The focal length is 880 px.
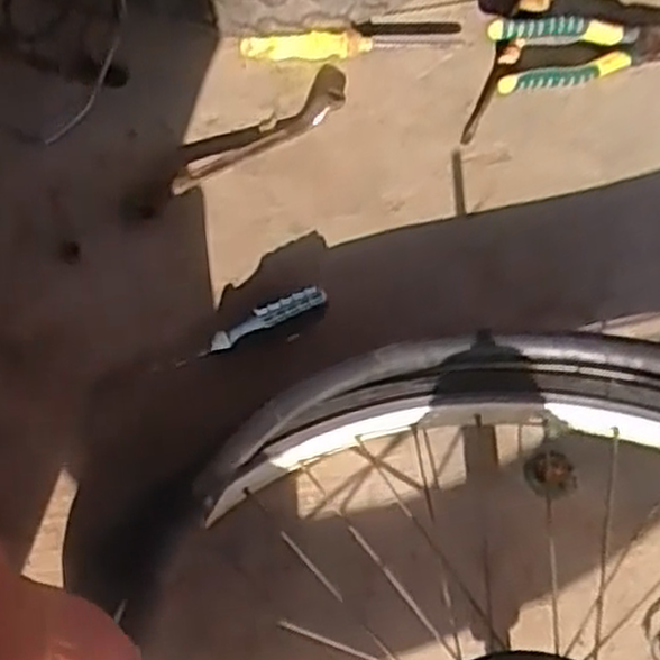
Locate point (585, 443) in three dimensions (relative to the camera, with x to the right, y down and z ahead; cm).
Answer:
(18.2, 8.8, 68.5)

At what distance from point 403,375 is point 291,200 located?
21.0cm

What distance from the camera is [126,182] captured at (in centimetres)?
76.4

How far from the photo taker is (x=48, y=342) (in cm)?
69.1

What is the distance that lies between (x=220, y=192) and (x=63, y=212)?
5.42 inches

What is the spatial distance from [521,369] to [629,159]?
0.912 feet

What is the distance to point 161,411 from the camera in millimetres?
668

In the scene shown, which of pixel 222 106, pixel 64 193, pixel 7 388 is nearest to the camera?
pixel 7 388

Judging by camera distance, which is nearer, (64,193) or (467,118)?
(64,193)

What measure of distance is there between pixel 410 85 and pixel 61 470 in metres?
0.50

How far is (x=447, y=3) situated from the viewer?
95.6 centimetres

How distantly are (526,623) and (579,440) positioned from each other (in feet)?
0.48

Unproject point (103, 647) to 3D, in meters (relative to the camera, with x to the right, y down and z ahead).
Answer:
(-0.116, 0.163, 0.425)

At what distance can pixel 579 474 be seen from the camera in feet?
2.24

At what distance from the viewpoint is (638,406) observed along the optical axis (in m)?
0.65

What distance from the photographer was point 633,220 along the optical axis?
0.83 meters

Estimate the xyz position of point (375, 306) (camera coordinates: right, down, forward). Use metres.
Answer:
(0.033, -0.016, 0.753)

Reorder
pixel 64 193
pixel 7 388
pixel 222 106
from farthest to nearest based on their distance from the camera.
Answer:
1. pixel 222 106
2. pixel 64 193
3. pixel 7 388

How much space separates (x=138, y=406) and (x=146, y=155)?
0.808ft

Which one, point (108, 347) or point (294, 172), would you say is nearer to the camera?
point (108, 347)

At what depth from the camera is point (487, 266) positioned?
805mm

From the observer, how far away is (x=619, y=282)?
0.80 m
